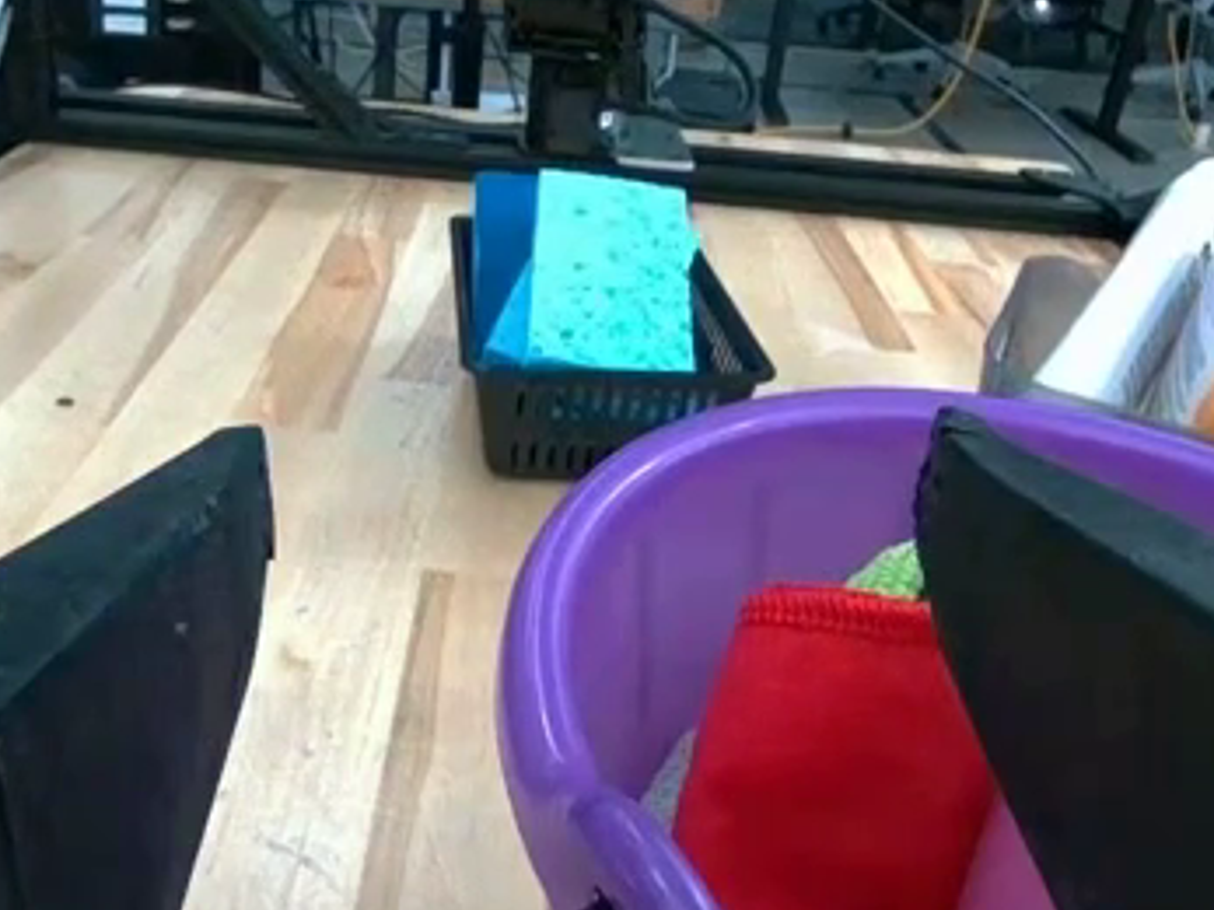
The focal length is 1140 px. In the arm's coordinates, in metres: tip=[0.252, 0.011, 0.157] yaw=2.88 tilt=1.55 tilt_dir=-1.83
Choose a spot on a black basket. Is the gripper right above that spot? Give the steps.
Black basket: at (561, 418)
Going straight down, the gripper lands at: (584, 818)
Error right in the image ≈ 0.016 m, ignoring height (the point only appears left of the landing spot because of the viewpoint)
Error up in the image ≈ 0.278 m
Image right, in the arm's axes = (cos(yaw), sin(yaw)) = (cos(2.88), sin(2.88)) = (-0.966, 0.259)
Image up, in the arm's axes = (-sin(yaw), cos(yaw)) = (-0.259, -0.966)
Move = error right × image right + error up × image up = 0.016 × (-0.966, 0.259) + 0.278 × (-0.259, -0.966) = (-0.087, -0.264) m
New position = tip + move = (0.252, 0.011) + (-0.087, -0.264) = (0.165, -0.253) m
Distance to move = √((-0.087)² + (-0.264)²) = 0.278 m
Lined up (within 0.02 m)? 0.278 ≥ 0.02, so no
